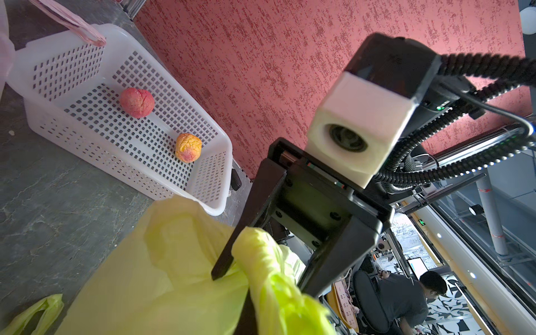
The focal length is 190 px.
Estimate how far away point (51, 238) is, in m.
0.249
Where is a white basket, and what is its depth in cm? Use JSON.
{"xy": [69, 77], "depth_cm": 31.4}
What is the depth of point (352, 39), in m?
0.596
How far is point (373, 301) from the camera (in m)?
1.219
